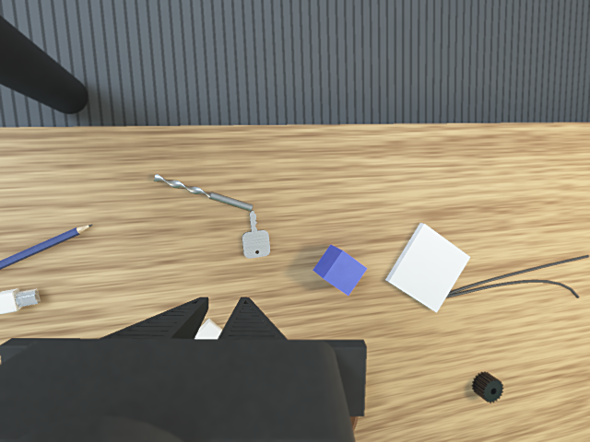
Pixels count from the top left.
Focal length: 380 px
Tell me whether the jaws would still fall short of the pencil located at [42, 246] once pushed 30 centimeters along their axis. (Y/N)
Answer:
N
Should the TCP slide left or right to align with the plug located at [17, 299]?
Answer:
left
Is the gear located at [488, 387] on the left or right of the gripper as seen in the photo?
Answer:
right
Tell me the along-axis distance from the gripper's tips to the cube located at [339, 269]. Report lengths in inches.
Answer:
7.8 inches
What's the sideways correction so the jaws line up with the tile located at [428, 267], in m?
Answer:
right by 0.187 meters
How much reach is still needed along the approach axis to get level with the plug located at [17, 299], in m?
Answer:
0.146 meters
